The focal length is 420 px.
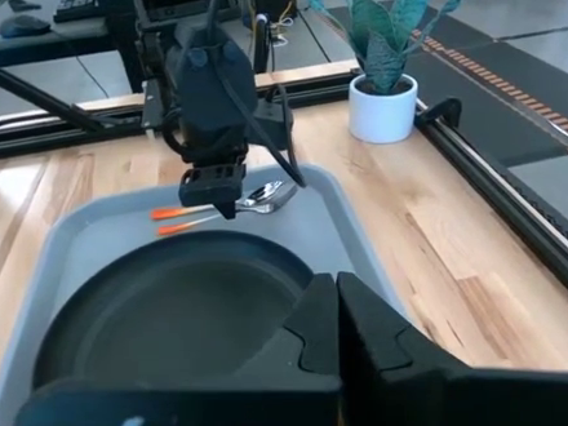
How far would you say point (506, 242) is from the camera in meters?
0.449

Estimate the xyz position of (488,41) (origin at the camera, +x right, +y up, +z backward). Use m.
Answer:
(1.720, 1.436, -3.531)

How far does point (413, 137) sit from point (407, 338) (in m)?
0.607

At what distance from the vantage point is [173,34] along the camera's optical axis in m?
0.350

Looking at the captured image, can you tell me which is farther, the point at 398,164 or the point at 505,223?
the point at 398,164

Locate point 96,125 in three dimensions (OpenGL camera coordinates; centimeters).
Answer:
(-31.1, 14.4, -70.2)

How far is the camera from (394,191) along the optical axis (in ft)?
1.760

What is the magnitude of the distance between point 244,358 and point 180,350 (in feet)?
0.197

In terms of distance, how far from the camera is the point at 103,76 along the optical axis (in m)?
1.144

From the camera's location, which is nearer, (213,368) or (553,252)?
(213,368)

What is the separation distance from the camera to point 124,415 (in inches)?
1.40

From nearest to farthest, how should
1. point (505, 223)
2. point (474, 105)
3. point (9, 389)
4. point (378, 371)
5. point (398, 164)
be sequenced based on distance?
1. point (378, 371)
2. point (9, 389)
3. point (505, 223)
4. point (398, 164)
5. point (474, 105)

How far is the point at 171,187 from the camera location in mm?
551

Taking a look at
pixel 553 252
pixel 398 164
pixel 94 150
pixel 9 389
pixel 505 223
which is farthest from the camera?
pixel 94 150

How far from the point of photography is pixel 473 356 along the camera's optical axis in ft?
1.144

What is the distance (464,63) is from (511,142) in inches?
46.35

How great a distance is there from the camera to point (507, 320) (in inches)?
14.68

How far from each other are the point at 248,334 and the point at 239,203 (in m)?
0.210

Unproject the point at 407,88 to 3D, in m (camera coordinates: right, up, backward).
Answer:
(0.182, 0.183, -0.623)

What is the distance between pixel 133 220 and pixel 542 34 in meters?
4.139

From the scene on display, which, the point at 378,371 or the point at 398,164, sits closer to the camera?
the point at 378,371

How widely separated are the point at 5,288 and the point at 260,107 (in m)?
0.342

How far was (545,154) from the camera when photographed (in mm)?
2201
